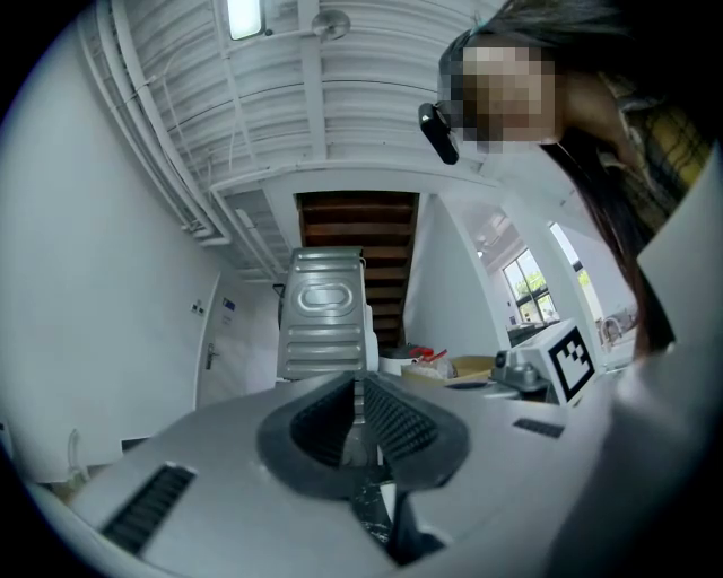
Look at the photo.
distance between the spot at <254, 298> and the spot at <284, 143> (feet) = 8.5
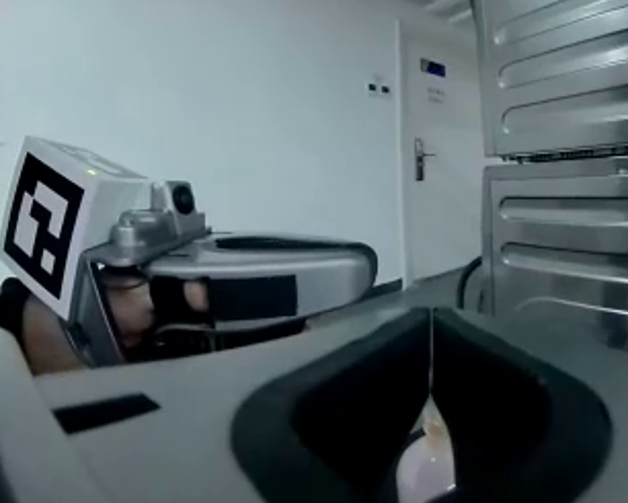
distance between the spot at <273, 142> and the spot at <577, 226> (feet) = 5.4
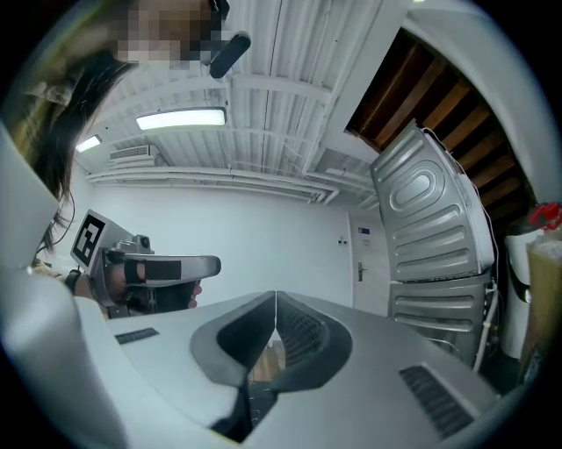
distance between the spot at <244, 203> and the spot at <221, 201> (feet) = 1.3
